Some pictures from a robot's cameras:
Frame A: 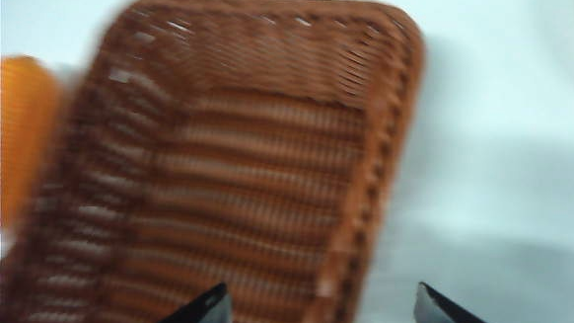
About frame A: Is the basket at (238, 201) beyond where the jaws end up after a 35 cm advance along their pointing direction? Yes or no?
No

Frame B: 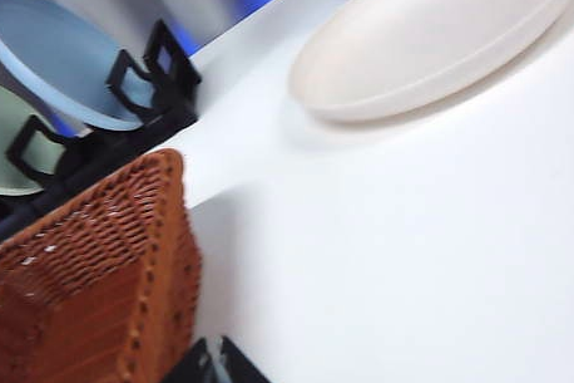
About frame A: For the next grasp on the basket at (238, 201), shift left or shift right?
Left

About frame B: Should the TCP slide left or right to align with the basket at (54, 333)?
Left

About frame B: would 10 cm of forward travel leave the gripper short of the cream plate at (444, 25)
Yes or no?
Yes

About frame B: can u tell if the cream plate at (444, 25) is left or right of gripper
Right

